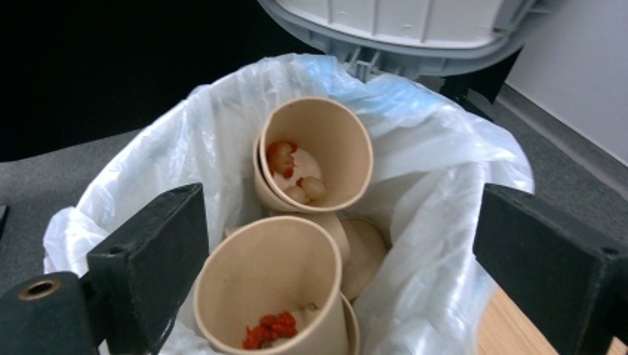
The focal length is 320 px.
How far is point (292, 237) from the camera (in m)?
0.186
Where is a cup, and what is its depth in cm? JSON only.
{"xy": [310, 122], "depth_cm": 23.1}
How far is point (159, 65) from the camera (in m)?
1.043
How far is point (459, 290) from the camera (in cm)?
12.7
